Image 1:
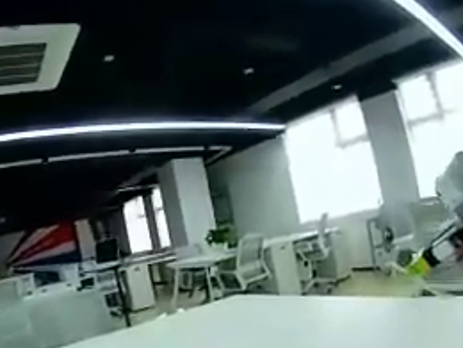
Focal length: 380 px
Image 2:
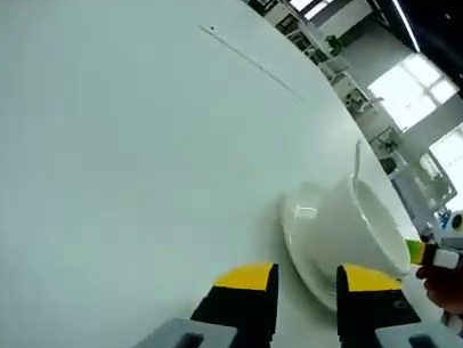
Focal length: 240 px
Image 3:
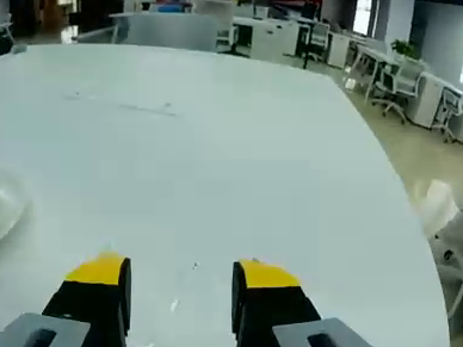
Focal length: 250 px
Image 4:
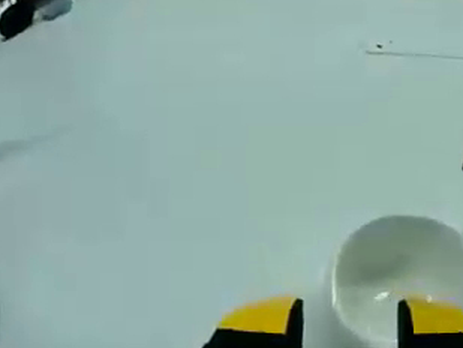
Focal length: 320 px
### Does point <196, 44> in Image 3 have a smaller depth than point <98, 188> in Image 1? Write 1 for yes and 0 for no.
1

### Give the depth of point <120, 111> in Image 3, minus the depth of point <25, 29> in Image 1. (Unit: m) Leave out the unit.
-1.52

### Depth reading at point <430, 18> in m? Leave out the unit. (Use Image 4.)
0.58

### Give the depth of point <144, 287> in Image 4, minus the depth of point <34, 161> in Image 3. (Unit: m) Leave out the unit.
-0.05

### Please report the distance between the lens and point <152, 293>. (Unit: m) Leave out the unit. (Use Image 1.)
5.76

